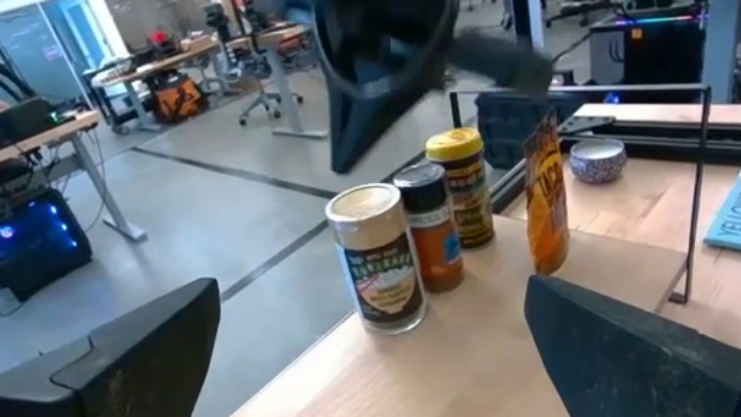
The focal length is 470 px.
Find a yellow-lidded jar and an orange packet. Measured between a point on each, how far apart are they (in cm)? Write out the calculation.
Yellow-lidded jar: at (454, 149), depth: about 40.6 cm
Orange packet: at (547, 205), depth: about 36.6 cm
Offset in the image plane: about 8.0 cm
Depth offset = 40.6 - 36.6 = 4.0 cm
Straight-line distance = sqrt(offset in the image plane^2 + depth offset^2) = sqrt(8.0^2 + 4.0^2) = 8.9 cm
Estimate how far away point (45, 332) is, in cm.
227.6
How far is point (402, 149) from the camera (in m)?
3.06
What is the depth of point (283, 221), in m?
2.62
